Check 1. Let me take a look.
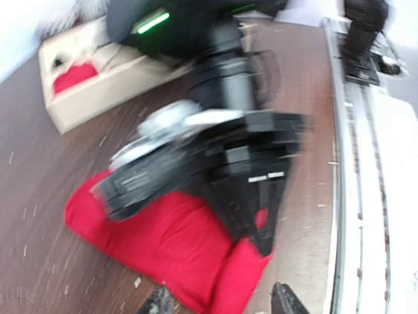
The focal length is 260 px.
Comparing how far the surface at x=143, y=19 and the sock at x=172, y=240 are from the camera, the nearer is the surface at x=143, y=19.
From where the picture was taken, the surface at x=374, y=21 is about 0.32 m away.
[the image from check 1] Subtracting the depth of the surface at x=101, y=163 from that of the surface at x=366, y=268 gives -0.10 m.
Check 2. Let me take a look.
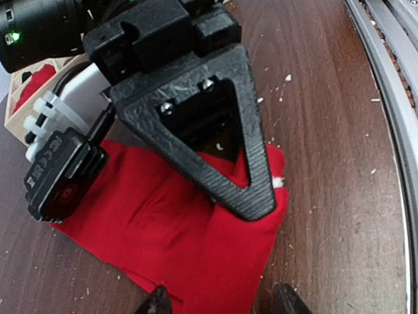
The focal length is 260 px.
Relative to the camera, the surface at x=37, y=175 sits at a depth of 0.12 m.
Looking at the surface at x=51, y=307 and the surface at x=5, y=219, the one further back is the surface at x=5, y=219.
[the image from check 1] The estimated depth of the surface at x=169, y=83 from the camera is 0.38 m.
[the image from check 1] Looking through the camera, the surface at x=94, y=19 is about 0.59 m away.
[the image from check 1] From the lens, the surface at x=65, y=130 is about 0.33 m away.
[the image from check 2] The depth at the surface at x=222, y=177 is 0.11 m.
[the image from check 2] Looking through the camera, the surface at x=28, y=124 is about 0.12 m away.
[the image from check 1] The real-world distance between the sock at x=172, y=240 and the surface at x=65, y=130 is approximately 0.23 m.
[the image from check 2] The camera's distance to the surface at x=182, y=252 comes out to 0.13 m.
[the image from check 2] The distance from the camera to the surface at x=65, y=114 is 0.13 m.
